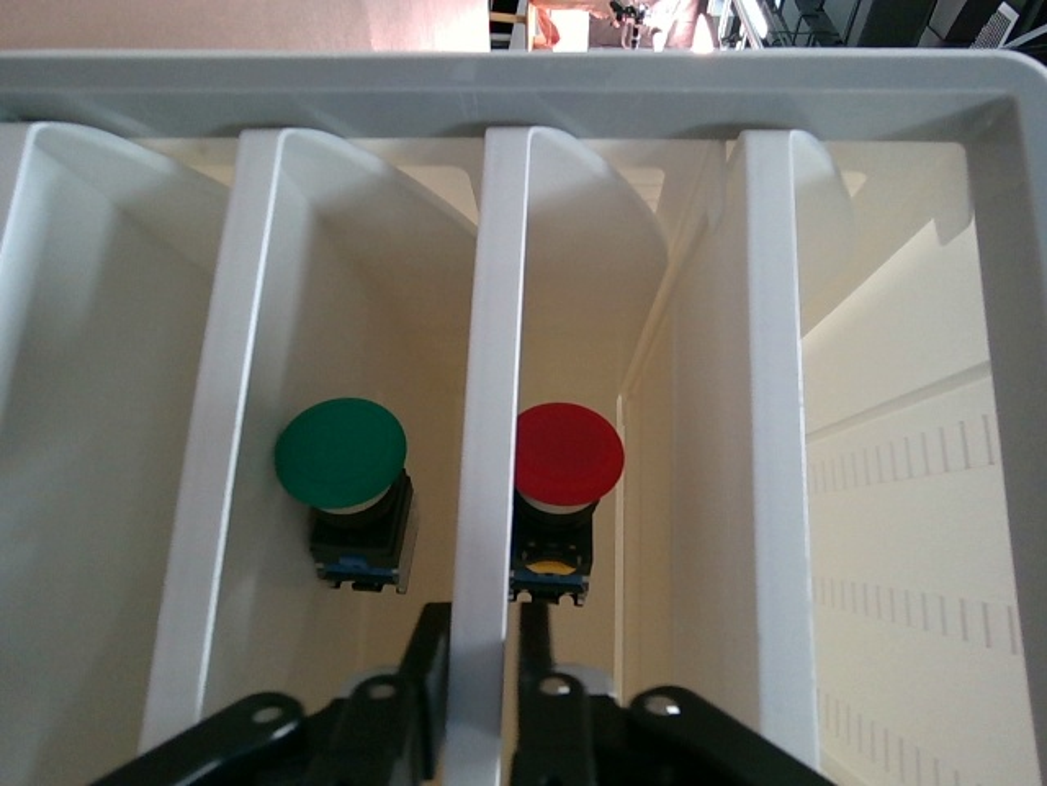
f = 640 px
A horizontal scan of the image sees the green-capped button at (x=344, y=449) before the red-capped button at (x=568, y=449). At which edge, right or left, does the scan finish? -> Right
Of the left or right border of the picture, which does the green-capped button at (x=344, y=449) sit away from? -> Right
